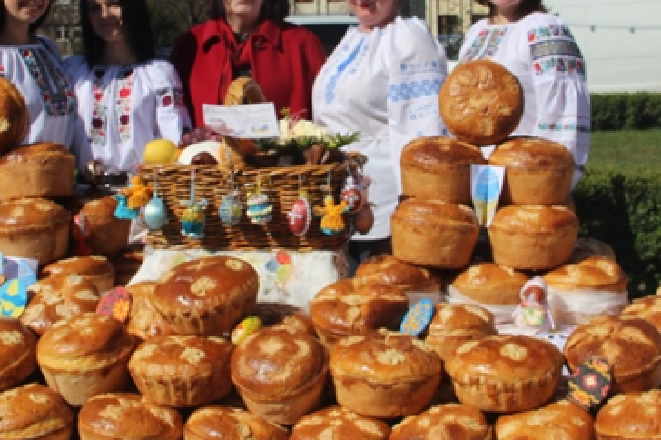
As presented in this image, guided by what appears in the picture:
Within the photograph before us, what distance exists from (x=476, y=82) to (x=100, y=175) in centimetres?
160

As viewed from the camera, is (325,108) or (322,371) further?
(325,108)

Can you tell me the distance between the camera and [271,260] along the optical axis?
3362 millimetres

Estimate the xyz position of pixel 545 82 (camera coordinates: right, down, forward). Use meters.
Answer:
(0.83, -0.53, 3.72)

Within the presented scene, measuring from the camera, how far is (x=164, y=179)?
10.8ft

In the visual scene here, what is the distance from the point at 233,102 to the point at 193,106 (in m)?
1.06

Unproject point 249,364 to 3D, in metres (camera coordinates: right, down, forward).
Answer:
(-0.22, 0.40, 2.70)

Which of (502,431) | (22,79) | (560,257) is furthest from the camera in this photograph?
(22,79)

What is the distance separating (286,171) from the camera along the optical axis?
319 centimetres

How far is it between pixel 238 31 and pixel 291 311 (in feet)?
5.26

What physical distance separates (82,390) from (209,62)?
191cm

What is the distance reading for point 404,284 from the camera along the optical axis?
3.14 metres

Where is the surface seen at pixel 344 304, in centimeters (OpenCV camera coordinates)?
(4, 26, 299)

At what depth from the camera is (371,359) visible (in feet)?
8.79

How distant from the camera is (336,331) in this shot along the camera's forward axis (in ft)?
9.58

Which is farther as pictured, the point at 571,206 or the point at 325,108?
the point at 325,108

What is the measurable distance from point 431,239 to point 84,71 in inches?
78.2

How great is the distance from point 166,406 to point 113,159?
1.70 metres

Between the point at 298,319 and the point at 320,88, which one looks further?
the point at 320,88

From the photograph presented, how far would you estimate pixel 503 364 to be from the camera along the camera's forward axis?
8.71 ft

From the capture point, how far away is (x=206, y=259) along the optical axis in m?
3.14

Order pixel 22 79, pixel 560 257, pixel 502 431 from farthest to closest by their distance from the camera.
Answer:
pixel 22 79, pixel 560 257, pixel 502 431

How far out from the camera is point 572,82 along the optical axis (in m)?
3.72
